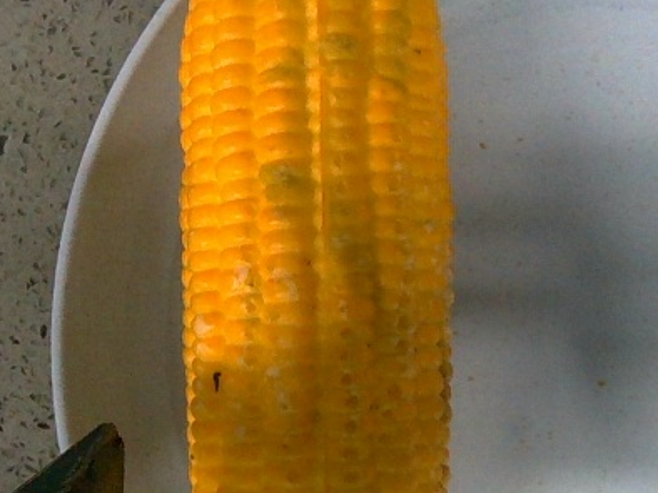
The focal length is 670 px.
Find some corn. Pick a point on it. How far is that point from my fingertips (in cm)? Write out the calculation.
Where the fingertips would meet: pixel (393, 439), depth: about 10.0 cm
Corn: pixel (316, 198), depth: about 10.5 cm
Forward = object depth - fingertip depth = 10.5 - 10.0 = 0.5 cm
Right of the fingertips: about -1.2 cm
Down from the fingertips: about -3.7 cm
Total distance = sqrt(forward^2 + right^2 + down^2) = sqrt(0.5^2 + (-1.2)^2 + (-3.7)^2) = 3.9 cm
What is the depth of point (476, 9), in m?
0.149
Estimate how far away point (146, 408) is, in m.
0.138
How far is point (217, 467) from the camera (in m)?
0.107
